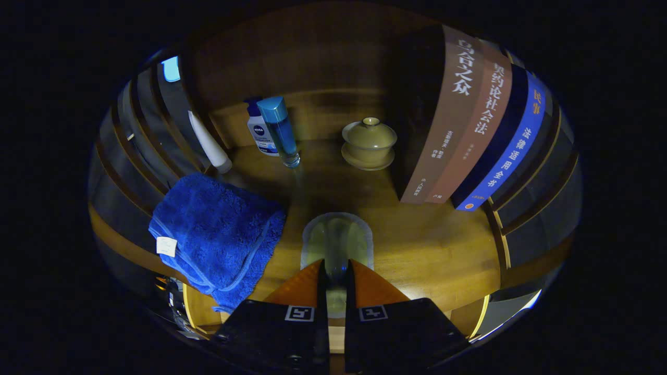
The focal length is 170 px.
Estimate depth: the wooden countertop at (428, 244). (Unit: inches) about 7.4 inches
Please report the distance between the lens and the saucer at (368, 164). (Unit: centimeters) about 24.6 centimeters
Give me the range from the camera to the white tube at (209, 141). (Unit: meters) about 0.223 meters
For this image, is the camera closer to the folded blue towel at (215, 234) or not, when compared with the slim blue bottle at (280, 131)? yes
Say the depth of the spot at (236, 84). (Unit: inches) about 7.6 inches
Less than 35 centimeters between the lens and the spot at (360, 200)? yes
